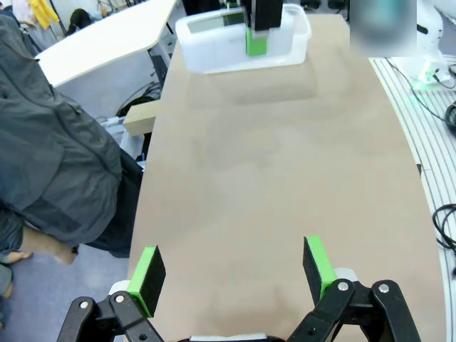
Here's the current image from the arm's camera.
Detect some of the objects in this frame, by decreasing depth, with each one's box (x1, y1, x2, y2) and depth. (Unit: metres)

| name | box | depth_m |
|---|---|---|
| beige wooden block | [123, 100, 160, 136] | 1.654 |
| white table | [37, 0, 175, 87] | 0.981 |
| white table | [370, 58, 456, 341] | 0.588 |
| dark gray jacket | [0, 16, 122, 254] | 0.502 |

